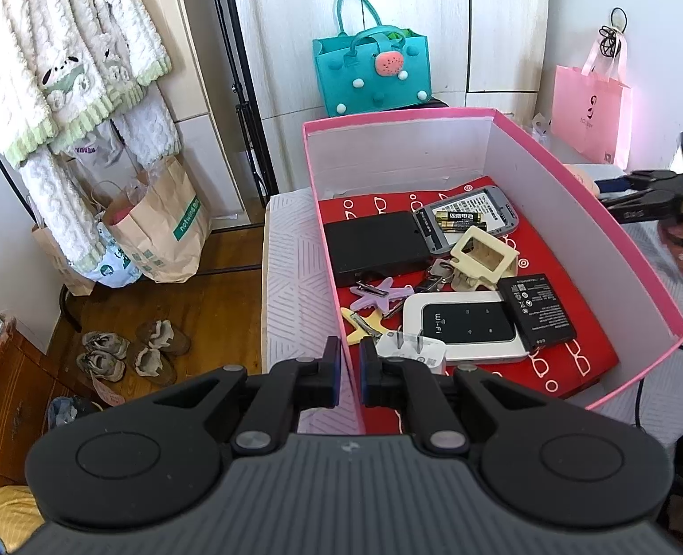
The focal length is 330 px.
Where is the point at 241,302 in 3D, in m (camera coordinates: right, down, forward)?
(-0.355, 0.089, 1.139)

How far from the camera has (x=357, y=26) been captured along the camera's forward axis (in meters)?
0.773

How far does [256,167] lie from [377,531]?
1329 millimetres

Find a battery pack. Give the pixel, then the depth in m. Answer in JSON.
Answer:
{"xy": [535, 310], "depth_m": 0.221}

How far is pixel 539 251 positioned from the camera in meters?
0.270

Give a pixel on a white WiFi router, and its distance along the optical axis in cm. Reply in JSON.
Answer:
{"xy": [462, 324], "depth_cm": 23.4}

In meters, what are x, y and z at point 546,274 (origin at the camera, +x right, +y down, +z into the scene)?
(0.180, -0.001, 0.253)

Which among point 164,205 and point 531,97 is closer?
point 164,205

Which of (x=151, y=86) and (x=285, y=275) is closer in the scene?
(x=285, y=275)

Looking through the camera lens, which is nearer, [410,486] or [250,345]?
[410,486]

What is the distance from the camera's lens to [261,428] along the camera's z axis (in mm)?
64

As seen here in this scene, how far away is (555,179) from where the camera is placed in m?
0.234

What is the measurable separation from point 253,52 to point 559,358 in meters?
1.008

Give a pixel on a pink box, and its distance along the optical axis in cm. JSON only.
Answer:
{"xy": [609, 266], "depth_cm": 19.0}

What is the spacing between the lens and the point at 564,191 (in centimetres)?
22.6

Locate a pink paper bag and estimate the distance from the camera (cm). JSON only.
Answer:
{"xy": [591, 112], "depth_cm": 71.1}

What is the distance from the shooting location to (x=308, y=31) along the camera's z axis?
2.500 ft

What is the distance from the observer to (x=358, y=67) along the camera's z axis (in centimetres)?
71.0

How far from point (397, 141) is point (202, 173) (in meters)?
1.067

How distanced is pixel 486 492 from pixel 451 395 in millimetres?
40

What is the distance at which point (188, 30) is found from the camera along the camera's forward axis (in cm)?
74.6

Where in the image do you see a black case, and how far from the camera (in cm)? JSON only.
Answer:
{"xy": [374, 246], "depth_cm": 29.1}
